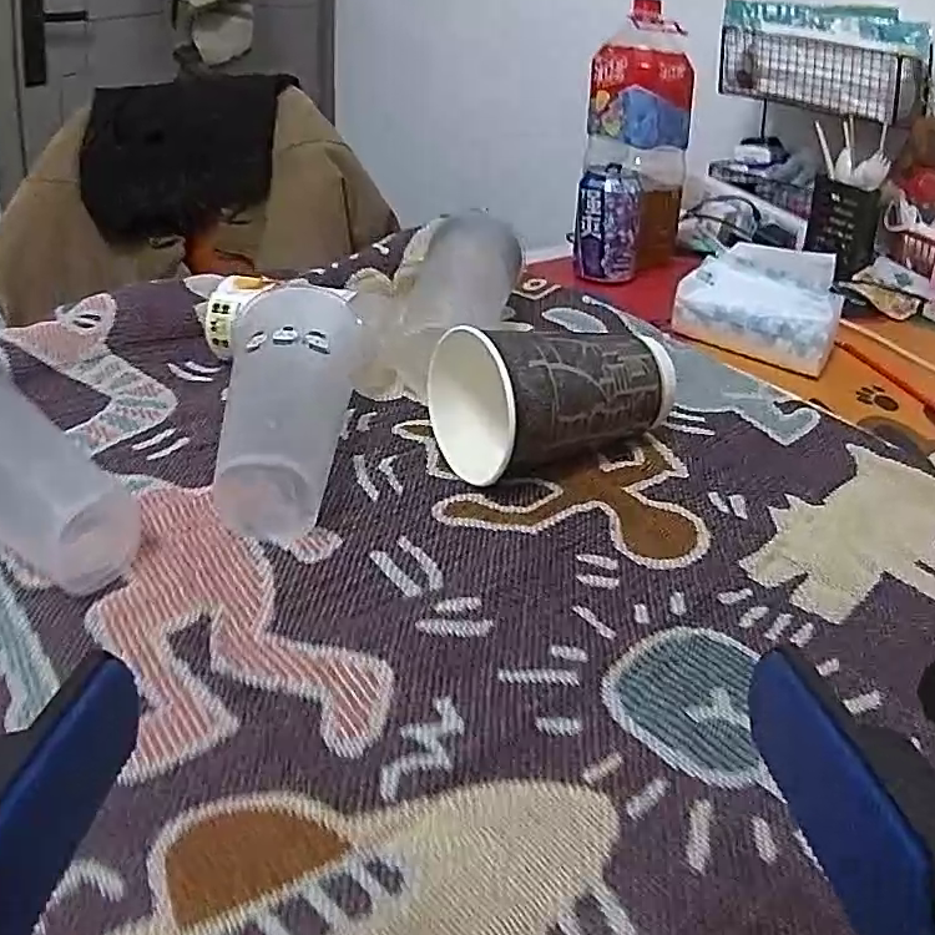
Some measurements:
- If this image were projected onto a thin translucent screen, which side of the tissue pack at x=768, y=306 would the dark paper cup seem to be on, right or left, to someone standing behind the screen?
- Right.
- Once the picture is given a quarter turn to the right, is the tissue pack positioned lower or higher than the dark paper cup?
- Lower.
